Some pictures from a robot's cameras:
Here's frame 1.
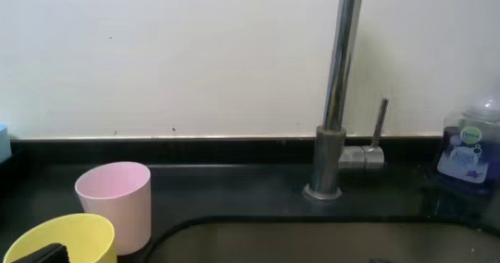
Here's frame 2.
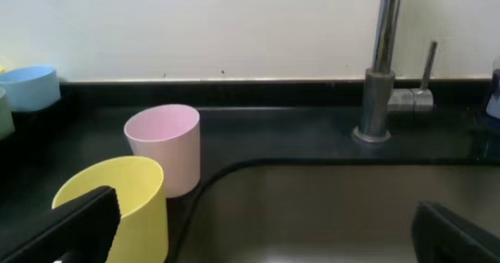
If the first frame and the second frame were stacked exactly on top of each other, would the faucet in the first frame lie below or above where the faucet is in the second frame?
Below.
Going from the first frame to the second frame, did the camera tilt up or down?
Down.
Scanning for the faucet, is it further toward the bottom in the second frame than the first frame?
No.
